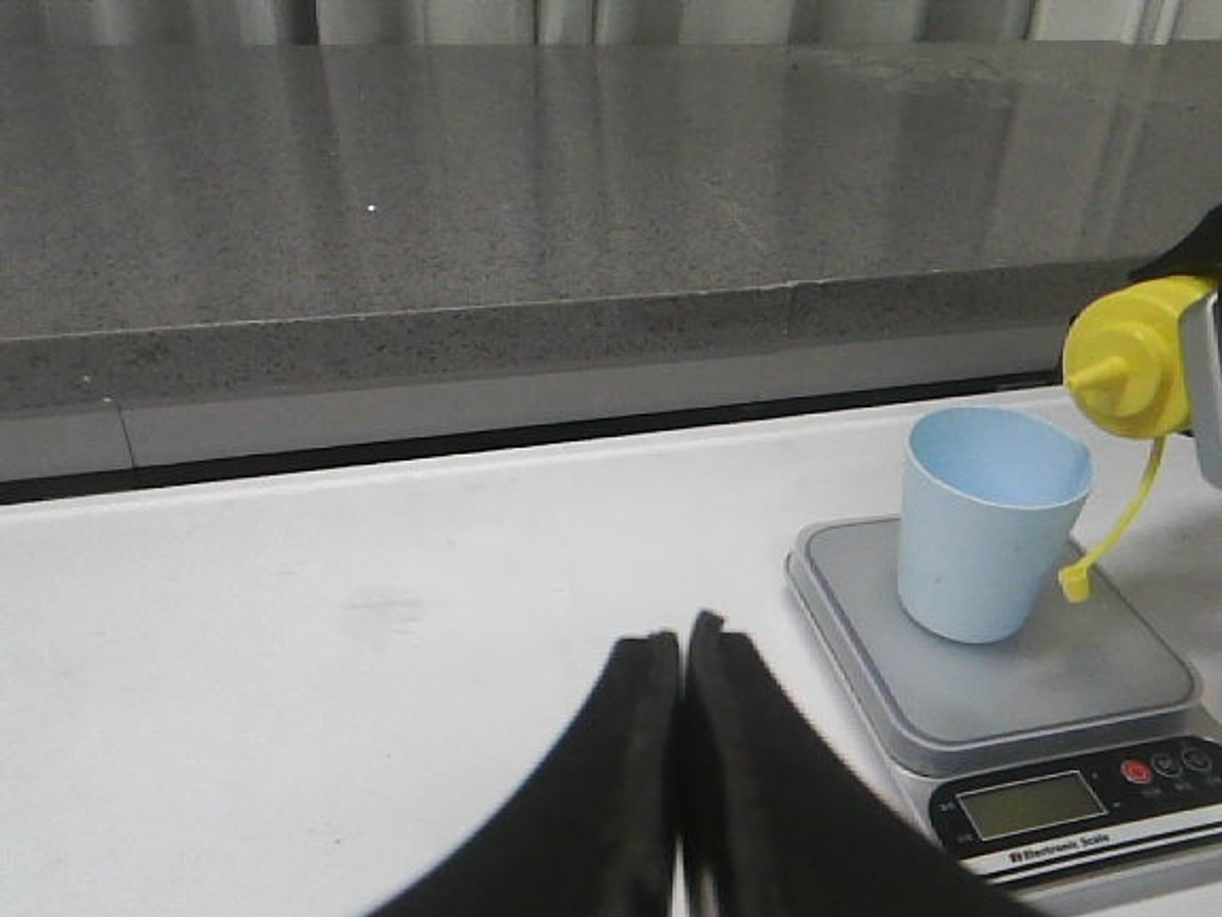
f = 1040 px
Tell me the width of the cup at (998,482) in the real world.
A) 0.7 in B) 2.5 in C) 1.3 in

B)

